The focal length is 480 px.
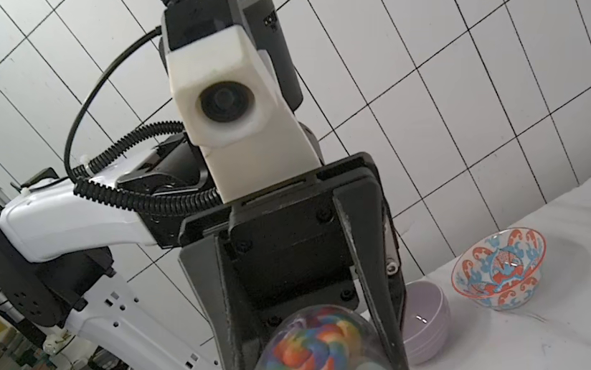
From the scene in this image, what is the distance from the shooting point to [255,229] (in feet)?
0.729

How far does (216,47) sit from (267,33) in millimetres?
48

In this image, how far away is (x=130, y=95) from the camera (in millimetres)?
737

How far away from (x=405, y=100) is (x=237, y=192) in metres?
0.531

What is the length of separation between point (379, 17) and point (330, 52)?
0.078 meters

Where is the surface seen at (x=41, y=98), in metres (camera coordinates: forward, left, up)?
(0.744, 0.365, 0.109)

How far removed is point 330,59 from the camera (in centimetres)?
71.1

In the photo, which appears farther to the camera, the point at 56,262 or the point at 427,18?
the point at 427,18

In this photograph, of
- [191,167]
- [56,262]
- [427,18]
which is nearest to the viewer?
[191,167]

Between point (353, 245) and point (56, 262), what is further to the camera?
point (56, 262)

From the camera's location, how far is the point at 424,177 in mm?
761

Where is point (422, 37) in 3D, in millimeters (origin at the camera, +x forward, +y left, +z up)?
(699, -179, 186)

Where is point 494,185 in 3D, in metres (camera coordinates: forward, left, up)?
(0.761, -0.319, -0.003)

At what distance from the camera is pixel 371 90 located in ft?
2.369

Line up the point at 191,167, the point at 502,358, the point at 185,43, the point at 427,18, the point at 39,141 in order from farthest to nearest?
1. the point at 39,141
2. the point at 427,18
3. the point at 502,358
4. the point at 191,167
5. the point at 185,43

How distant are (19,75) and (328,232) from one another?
0.667m

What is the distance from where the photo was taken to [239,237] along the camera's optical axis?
0.734 ft

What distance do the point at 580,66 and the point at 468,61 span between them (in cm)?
16.4

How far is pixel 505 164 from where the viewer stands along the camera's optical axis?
0.751 metres

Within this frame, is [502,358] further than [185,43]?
Yes

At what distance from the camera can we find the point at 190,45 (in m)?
0.189

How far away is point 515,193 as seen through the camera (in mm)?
764

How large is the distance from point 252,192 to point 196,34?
8.0cm
